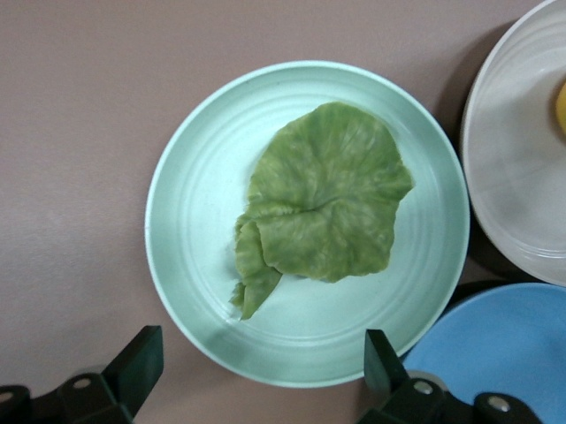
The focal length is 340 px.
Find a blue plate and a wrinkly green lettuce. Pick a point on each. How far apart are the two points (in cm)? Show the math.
Blue plate: at (500, 342), depth: about 25.9 cm
Wrinkly green lettuce: at (331, 180), depth: about 21.8 cm
Difference across the image: about 18.0 cm
Depth difference = 25.9 - 21.8 = 4.1 cm
Straight-line distance = sqrt(difference across the image^2 + depth difference^2) = sqrt(18.0^2 + 4.1^2) = 18.5 cm
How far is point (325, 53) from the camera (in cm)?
22.6
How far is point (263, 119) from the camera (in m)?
0.214
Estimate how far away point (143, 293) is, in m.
0.228
